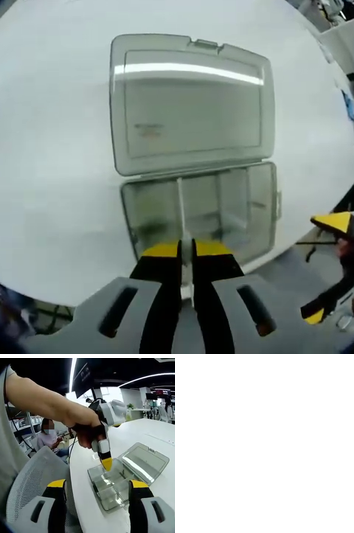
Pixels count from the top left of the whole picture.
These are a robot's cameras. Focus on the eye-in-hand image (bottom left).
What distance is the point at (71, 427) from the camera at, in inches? Roughly 8.2 in from the viewpoint.
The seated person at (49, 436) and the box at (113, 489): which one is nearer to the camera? The box is in front.
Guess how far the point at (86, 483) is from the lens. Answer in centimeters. Around 26.3 cm.
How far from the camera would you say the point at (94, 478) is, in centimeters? That's 27.0 cm.
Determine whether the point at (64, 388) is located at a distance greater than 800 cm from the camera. no
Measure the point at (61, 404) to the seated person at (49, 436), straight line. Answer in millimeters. They're about 1197 mm apart.
